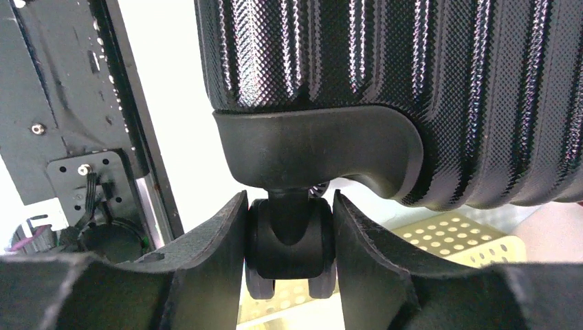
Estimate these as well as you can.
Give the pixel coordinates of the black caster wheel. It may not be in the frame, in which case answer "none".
x=291, y=240
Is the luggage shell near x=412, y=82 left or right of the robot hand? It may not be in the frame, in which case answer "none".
Right.
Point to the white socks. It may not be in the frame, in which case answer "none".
none
